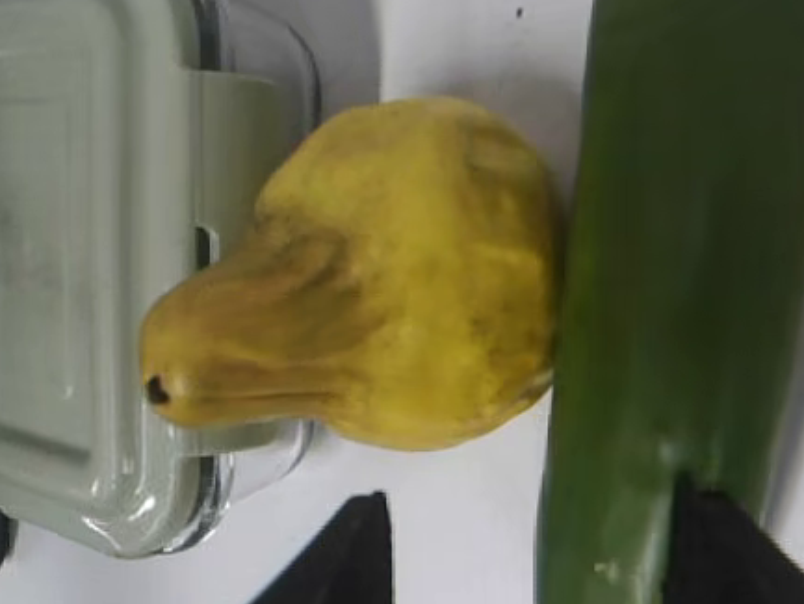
How much approach distance remains between the fingertips and the lumpy yellow pear at column 381, row 302? Around 5.2 centimetres to go.
State the lateral offset of the lumpy yellow pear at column 381, row 302 with respect to the gripper tips. Roughly 2.5 centimetres to the left for the lumpy yellow pear at column 381, row 302.
